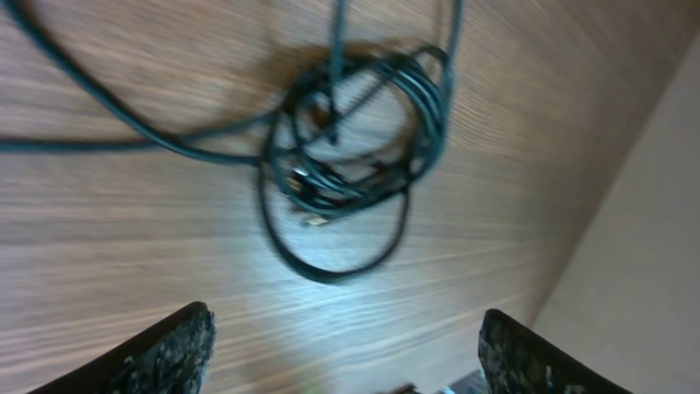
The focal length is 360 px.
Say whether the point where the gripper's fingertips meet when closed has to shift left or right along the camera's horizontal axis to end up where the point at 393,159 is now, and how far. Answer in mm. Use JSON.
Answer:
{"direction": "right", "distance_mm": 34}

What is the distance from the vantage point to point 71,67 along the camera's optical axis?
0.143m

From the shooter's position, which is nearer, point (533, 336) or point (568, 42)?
point (533, 336)

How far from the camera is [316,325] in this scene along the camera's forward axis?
31.2 centimetres

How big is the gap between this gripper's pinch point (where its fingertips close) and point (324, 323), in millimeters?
237

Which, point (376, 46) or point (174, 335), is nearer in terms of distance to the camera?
point (174, 335)

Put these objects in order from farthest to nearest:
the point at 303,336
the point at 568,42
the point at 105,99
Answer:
the point at 568,42 → the point at 303,336 → the point at 105,99

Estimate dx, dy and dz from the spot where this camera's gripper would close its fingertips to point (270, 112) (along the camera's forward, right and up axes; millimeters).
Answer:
(107, -45, 83)

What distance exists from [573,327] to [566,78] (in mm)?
533

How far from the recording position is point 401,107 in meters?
0.260

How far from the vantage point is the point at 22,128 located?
143 mm

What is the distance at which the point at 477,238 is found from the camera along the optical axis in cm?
42.0

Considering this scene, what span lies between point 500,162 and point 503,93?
79mm

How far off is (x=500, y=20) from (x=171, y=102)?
253mm

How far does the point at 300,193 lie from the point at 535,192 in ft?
1.171

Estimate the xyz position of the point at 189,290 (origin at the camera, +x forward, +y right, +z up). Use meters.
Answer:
(0.223, -0.102, -0.058)

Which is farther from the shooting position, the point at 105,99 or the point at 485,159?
the point at 485,159

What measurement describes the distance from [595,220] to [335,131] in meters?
0.648

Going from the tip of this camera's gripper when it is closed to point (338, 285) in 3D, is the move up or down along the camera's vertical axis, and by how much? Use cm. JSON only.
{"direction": "down", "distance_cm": 4.1}

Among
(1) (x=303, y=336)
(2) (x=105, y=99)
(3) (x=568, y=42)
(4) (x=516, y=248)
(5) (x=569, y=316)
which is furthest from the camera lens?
(5) (x=569, y=316)

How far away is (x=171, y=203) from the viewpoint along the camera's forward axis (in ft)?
0.630

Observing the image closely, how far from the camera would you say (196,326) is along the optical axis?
86mm

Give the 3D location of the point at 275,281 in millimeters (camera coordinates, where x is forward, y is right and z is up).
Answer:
(262, -56, -62)

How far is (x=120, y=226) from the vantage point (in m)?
0.182

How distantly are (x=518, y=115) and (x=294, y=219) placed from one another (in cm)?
25.6

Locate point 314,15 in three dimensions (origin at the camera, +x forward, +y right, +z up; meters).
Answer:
(0.194, -0.020, 0.100)

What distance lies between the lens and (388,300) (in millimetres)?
364
